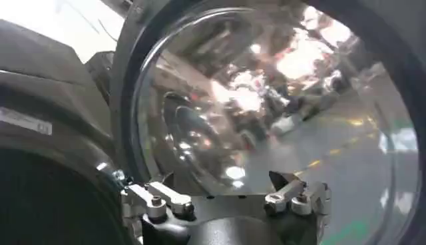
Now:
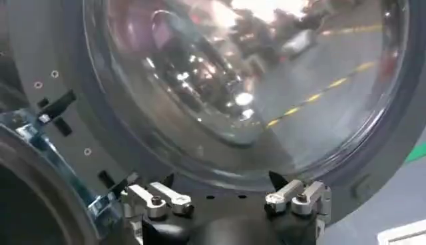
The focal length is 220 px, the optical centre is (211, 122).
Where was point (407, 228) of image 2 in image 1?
out of view
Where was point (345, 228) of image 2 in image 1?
out of view
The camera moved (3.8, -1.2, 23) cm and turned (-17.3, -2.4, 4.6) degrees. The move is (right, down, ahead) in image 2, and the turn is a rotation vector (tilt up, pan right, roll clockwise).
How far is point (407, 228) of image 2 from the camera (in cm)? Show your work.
Match in image 1: out of view, so can't triangulate
Estimated depth ≈ 47.8 cm
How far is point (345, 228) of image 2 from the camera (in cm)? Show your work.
Match in image 1: out of view, so can't triangulate
Estimated depth ≈ 56.3 cm
